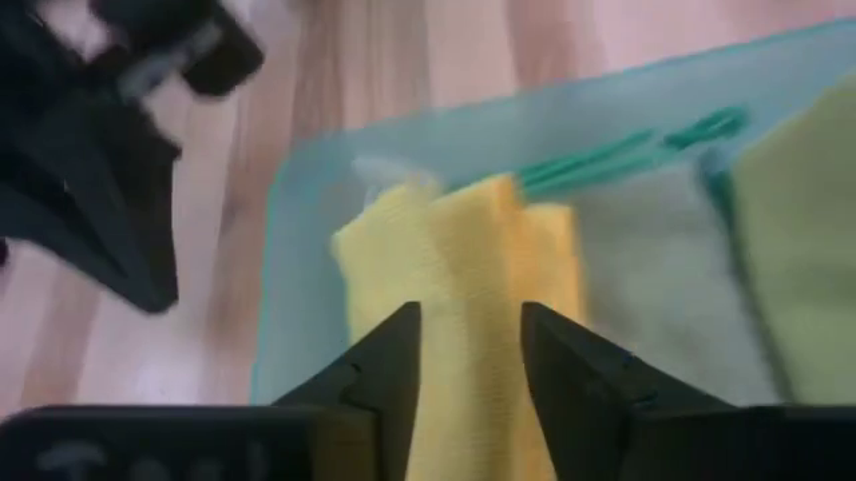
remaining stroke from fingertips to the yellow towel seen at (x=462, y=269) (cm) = 3.3
